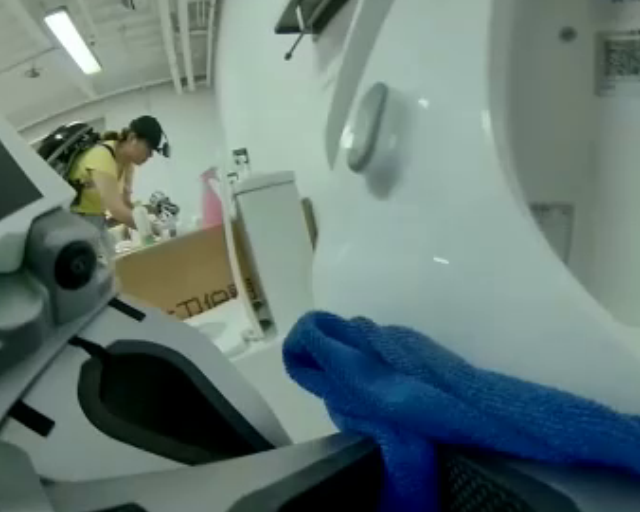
Q1. distance from camera to the cloth at (512, 414)? Answer in centimeters. Round it.
A1. ~6 centimeters

Q2. Tell me how far into the scene the point at (391, 503) sits, measured from the camera. Answer in centimeters. Round it.
A2. ~7 centimeters

Q3. The point at (542, 165) vs the point at (197, 148), which is nearer the lens?
A3. The point at (542, 165)

Q4. Depth to the point at (264, 401), please. Answer in centimeters. Round it.
A4. ~12 centimeters

Q5. between the point at (400, 78) and the point at (243, 230) which is further from camera
A5. The point at (243, 230)

Q6. Tell me the distance between the camera and the point at (430, 145). Answer in centimeters. Round it.
A6. ~10 centimeters

